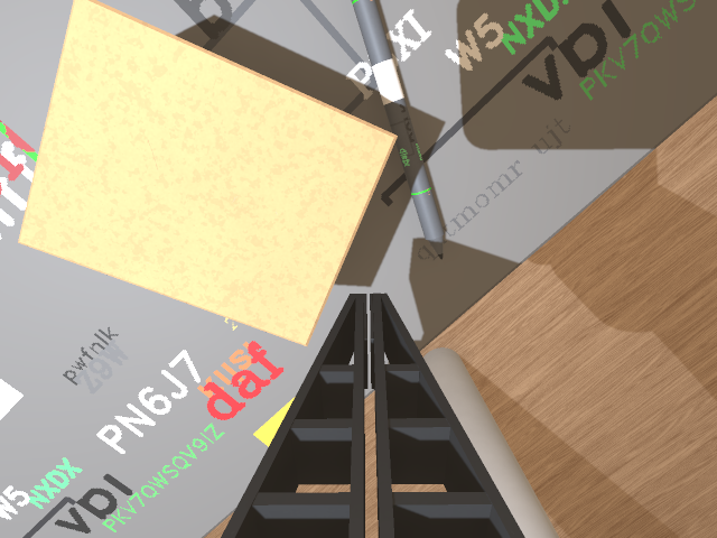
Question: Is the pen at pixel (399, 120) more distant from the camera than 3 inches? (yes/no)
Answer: yes

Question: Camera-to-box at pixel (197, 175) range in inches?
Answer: 4.4 inches

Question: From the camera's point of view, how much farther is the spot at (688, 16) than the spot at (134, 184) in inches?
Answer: 1.8 inches

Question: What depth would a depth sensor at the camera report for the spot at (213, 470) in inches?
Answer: 8.0 inches

